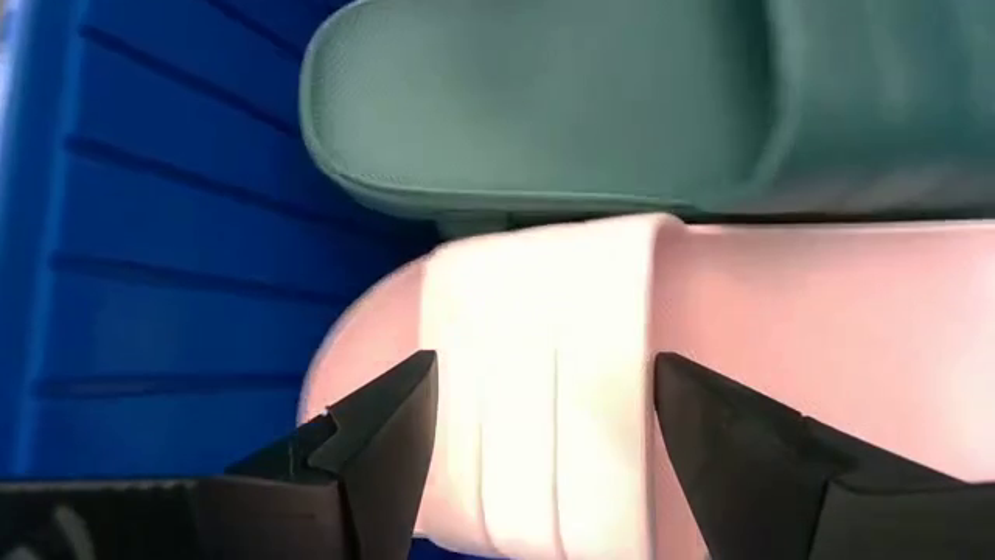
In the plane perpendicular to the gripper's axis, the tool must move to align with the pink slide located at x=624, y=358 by 1.8 centimeters right and 0.0 centimeters up.
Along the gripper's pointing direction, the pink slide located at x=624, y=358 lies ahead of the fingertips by 0.6 centimeters.
